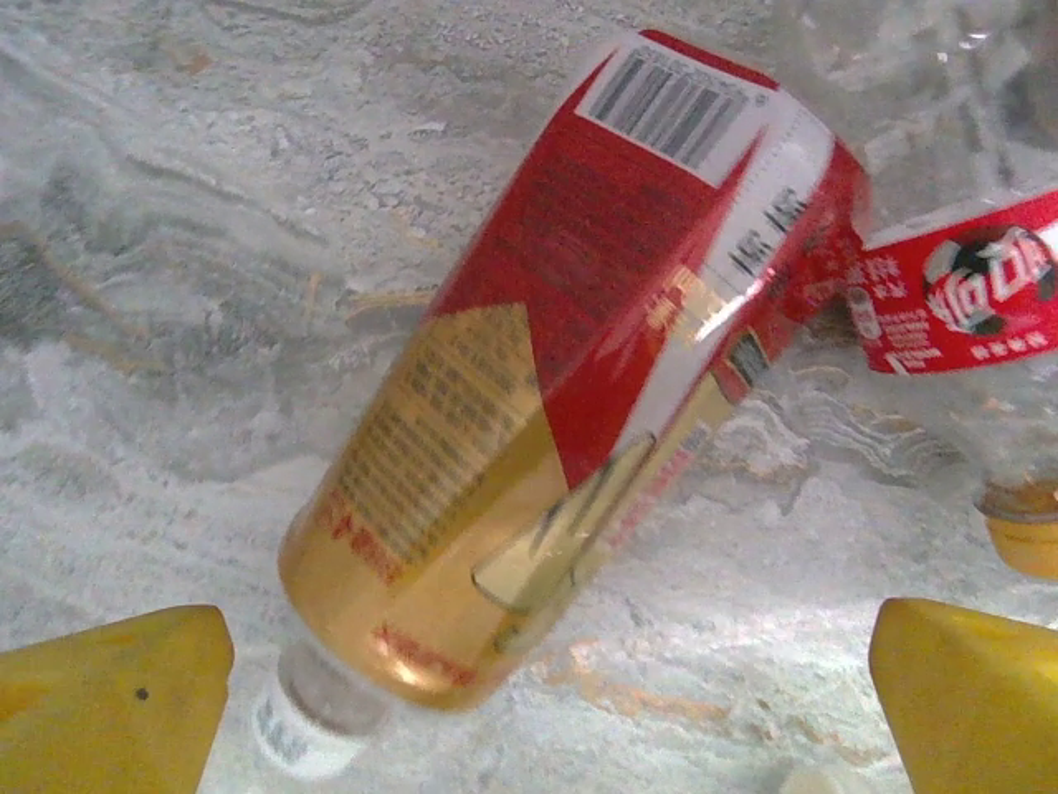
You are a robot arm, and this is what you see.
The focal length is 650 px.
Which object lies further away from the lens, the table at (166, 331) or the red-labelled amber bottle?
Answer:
Looks like the table.
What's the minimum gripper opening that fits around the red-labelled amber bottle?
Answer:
Maybe 5.9cm.
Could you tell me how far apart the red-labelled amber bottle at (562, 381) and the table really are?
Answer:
It comes to 13.0cm.
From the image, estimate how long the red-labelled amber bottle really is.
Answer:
It comes to about 17.9cm.
